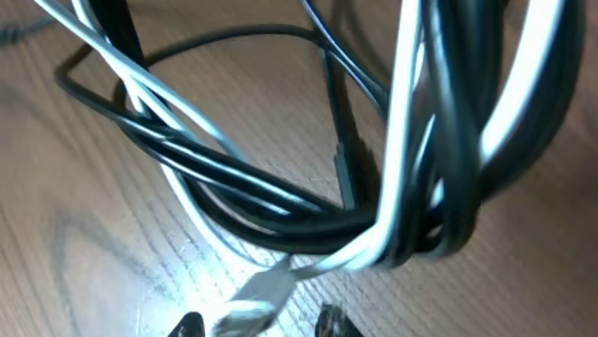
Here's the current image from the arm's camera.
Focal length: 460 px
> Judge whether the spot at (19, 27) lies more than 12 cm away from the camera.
Yes
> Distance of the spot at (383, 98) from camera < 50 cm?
Yes
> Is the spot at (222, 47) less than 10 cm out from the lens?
No
